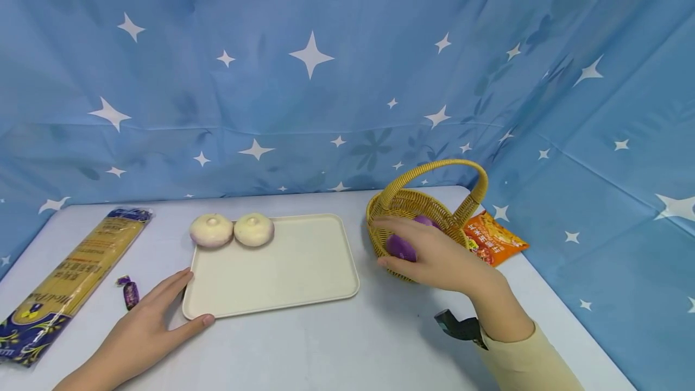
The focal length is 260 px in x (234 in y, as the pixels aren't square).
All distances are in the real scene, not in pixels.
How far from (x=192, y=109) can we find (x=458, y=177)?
66.7cm

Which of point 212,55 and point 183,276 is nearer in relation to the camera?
point 212,55

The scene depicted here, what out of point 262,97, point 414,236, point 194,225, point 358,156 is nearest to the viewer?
point 414,236

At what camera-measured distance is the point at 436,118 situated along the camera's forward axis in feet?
1.774

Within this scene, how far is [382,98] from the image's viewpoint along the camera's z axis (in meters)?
0.458

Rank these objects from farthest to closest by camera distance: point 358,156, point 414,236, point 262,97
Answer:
point 358,156 > point 262,97 > point 414,236

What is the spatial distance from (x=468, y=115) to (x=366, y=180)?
281mm

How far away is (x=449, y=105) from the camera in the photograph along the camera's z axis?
52.3cm

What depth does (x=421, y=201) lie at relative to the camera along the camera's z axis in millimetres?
627

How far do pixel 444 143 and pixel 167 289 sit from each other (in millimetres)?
642

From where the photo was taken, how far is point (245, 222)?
500 millimetres

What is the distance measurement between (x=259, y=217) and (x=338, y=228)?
0.577 ft

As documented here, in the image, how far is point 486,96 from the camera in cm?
53.4

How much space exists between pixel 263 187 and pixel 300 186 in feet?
0.290

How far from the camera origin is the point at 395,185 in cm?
41.3

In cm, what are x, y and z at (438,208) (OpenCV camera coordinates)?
(22.4, 3.4, 60.1)

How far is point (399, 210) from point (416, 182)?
13.8 cm

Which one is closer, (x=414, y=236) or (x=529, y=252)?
(x=414, y=236)

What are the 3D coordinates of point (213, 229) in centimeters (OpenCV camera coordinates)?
(-24.4, 7.1, 48.0)

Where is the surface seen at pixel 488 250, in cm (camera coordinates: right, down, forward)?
(32.1, 13.6, 56.6)

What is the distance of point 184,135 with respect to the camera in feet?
1.521

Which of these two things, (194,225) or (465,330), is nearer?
(465,330)

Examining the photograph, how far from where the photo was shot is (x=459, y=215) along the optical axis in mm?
544
